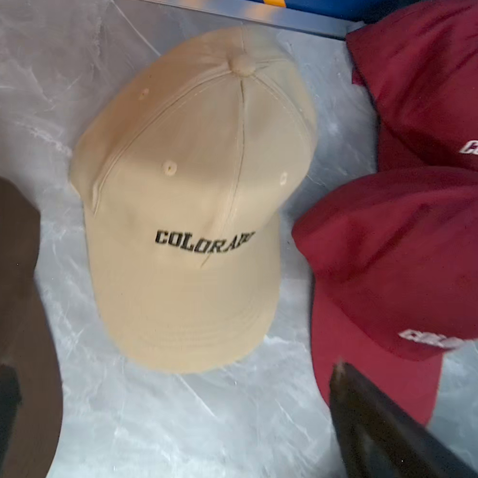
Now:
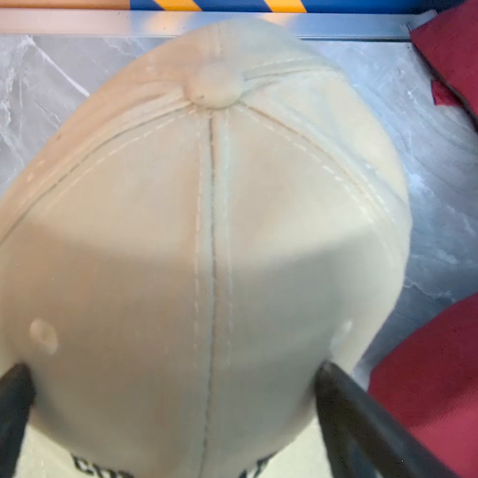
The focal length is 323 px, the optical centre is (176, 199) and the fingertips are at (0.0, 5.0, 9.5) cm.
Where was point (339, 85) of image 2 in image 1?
[294, 70]
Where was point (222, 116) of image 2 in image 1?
[246, 80]
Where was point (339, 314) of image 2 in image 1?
[282, 169]
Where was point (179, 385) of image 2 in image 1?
[223, 193]
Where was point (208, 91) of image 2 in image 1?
[241, 69]
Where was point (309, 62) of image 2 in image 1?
[282, 56]
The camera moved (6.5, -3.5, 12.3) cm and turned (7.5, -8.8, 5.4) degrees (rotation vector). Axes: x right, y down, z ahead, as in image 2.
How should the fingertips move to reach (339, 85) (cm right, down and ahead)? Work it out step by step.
Match in image 1: (294, 70)
Lens distortion: small
Corrected for the turn = (294, 70) rotated by (-7.5, 8.8, -5.4) degrees = (336, 97)
Shift in y = 97 - 85 = 12 px
Pixels from centre = 97 - 199 = -102 px
Depth = (focal length × move down - pixels from centre × move ahead) / shift = (323 × (-3.5) - (-102) × 12.3) / 12 = (-1130.5 - (-1254.6)) / 12 = 124.1 / 12 = 10.3 cm
Right of the camera ≈ 5.3 cm
Down from the camera ≈ -3.4 cm
From the fingertips = (right, down, depth) - fingertips = (5.3, -3.4, 10.3) - (0.0, 5.0, 9.5) = (5.3, -8.4, 0.8) cm
Between the fingers? no
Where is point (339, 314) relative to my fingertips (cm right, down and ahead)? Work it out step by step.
Match in image 1: (282, 169)
Lens distortion: small, but non-square pixels can throw off triangulation
Depth ≈ 8.4 cm
Right of the camera ≈ 4.3 cm
Down from the camera ≈ 2.8 cm
From the fingertips = (right, down, depth) - fingertips = (4.3, 2.8, 8.4) - (0.0, 5.0, 9.5) = (4.3, -2.2, -1.1) cm
Between the fingers? no
